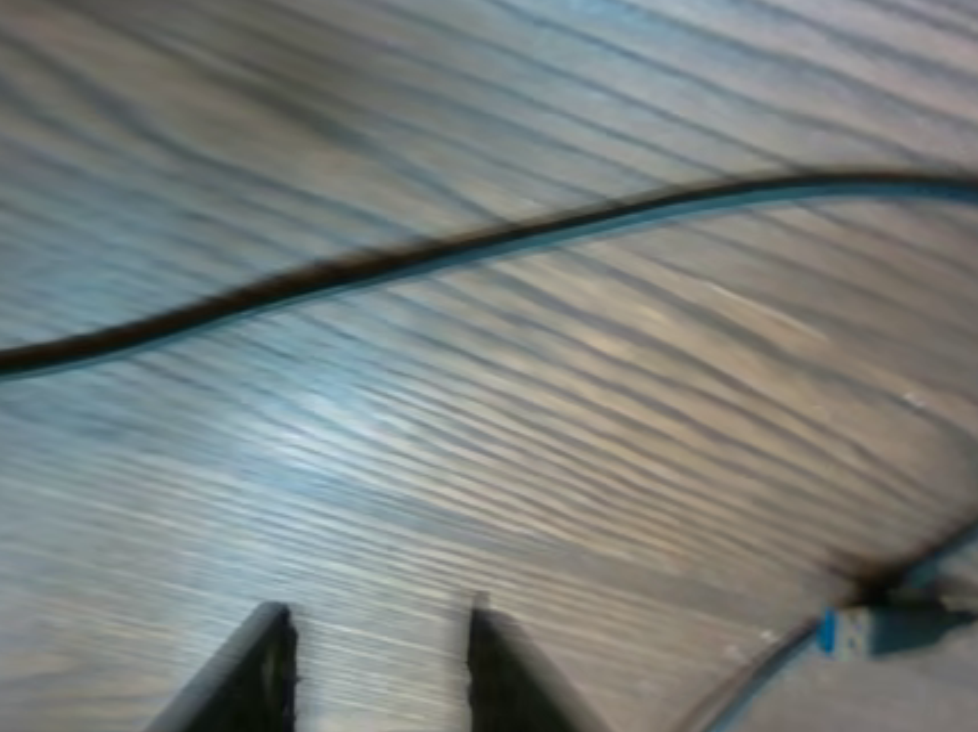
**Question:** Given the gripper's current pointing direction, how far ahead of the fingertips is the small connector located at (897,628)? Answer in mm. No need to be exact.
**Answer:** 77 mm

**Question:** Operator question: is the small connector located at (897,628) to the gripper's left in this view? Answer yes or no.
**Answer:** No

